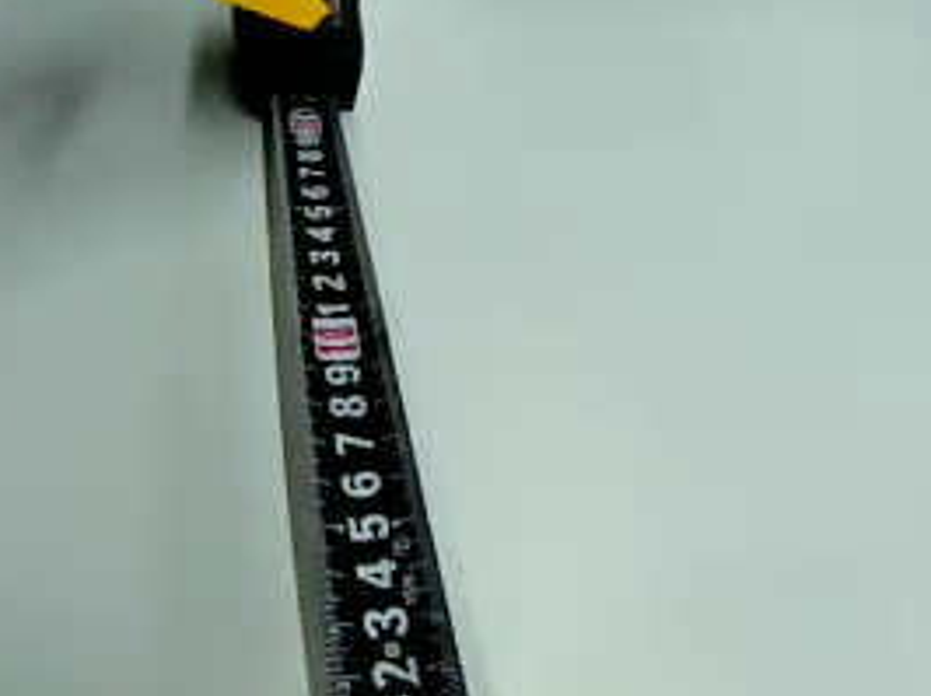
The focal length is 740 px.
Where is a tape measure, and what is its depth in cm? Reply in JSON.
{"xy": [376, 606], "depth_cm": 13.0}
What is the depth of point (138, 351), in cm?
18.5
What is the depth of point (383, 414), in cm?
16.3
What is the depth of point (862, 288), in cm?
21.2
